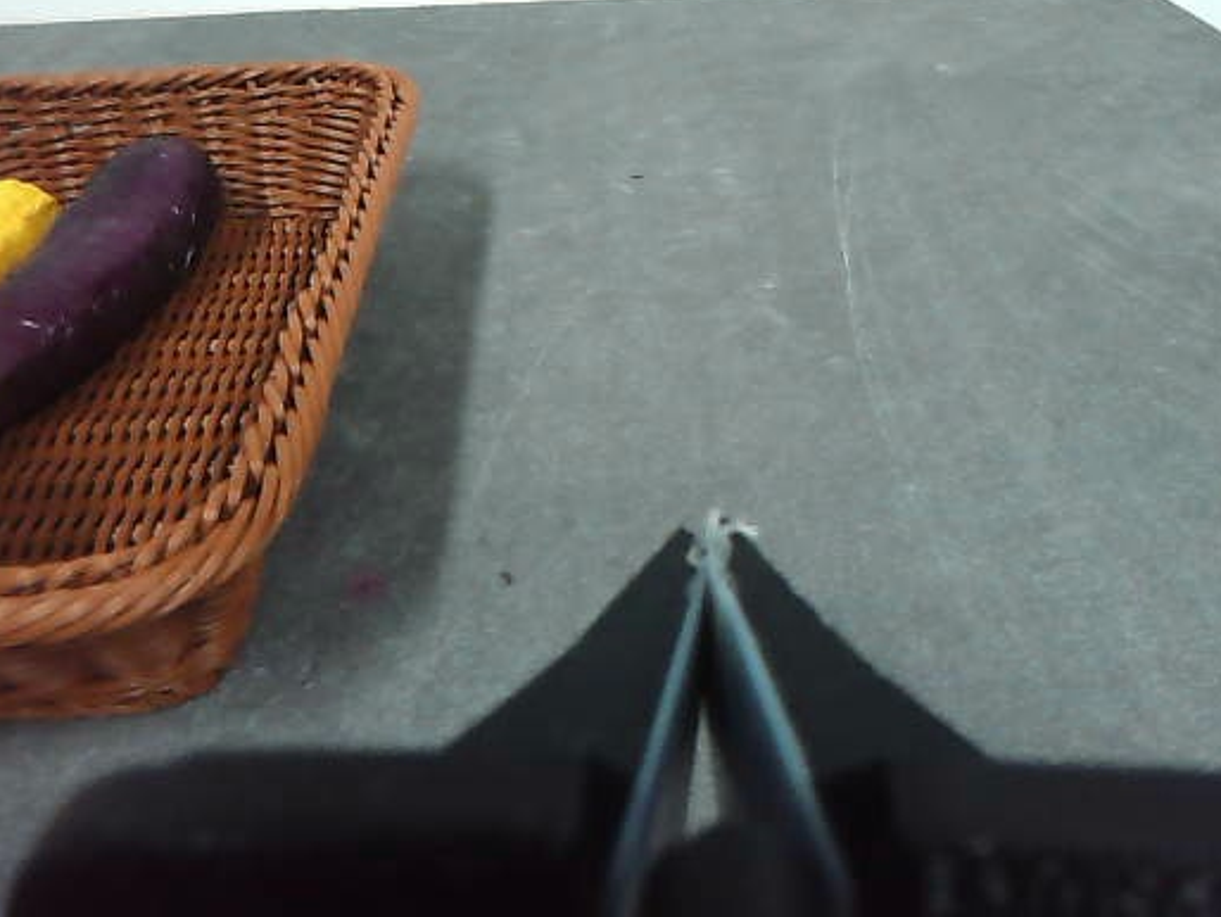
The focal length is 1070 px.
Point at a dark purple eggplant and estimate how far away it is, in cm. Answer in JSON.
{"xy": [122, 245], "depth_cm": 34.4}
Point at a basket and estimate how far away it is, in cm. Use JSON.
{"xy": [138, 500], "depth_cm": 29.6}
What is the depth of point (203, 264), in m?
0.400
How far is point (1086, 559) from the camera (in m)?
0.295
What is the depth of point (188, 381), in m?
0.341
